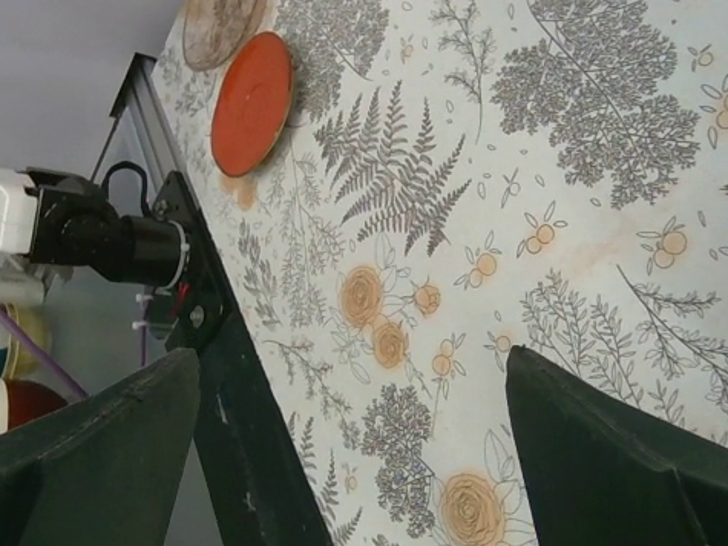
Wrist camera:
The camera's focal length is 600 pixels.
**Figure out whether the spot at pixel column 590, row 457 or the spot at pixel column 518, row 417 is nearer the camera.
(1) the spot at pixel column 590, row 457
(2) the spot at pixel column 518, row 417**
(1) the spot at pixel column 590, row 457

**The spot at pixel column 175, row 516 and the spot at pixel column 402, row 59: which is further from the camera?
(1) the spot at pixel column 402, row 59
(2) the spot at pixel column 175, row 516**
(2) the spot at pixel column 175, row 516

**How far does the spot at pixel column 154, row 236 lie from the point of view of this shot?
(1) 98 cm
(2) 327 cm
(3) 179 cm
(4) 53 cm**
(4) 53 cm

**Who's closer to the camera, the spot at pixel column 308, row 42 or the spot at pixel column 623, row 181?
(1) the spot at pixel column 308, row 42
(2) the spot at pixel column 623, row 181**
(2) the spot at pixel column 623, row 181

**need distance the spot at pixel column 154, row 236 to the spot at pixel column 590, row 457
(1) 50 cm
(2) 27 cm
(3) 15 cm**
(1) 50 cm

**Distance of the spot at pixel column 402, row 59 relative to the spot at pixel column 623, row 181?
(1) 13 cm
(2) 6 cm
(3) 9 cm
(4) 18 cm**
(4) 18 cm

